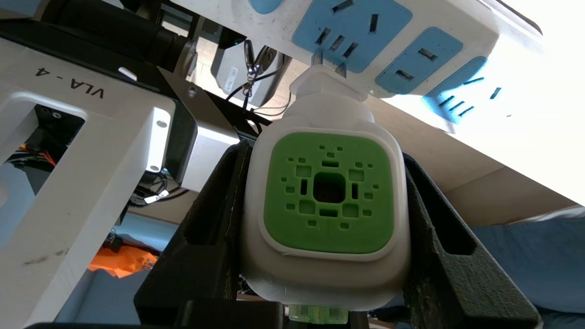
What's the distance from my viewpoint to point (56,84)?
28.8 cm

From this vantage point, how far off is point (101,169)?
26.6 cm

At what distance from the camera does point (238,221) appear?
9.7 cm

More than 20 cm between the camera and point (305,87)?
No

